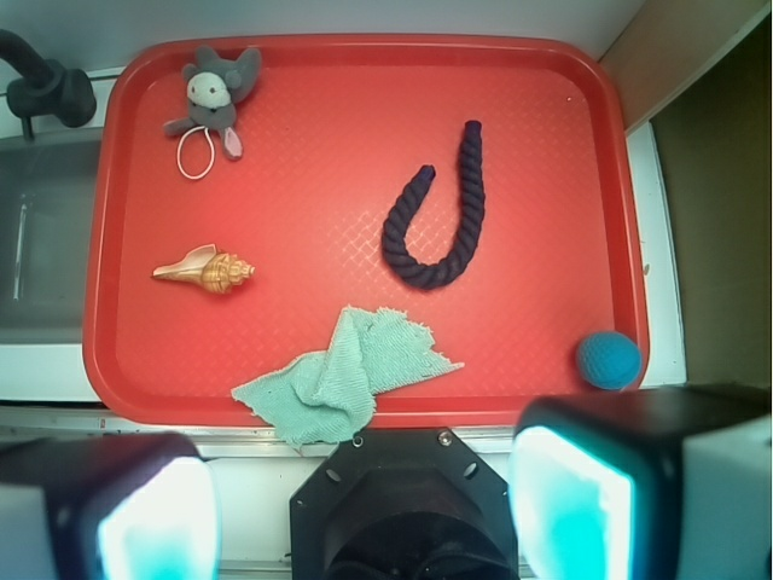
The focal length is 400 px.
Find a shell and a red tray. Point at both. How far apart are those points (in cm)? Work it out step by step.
Shell: pixel (205, 270), depth: about 25.6 cm
Red tray: pixel (362, 74), depth: about 30.2 cm
Gap across the image: about 18.5 cm
Depth gap = 30.2 - 25.6 = 4.6 cm
Straight-line distance = sqrt(gap across the image^2 + depth gap^2) = sqrt(18.5^2 + 4.6^2) = 19.1 cm
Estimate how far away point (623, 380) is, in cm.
25.3
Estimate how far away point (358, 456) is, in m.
0.26
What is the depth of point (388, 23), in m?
0.29
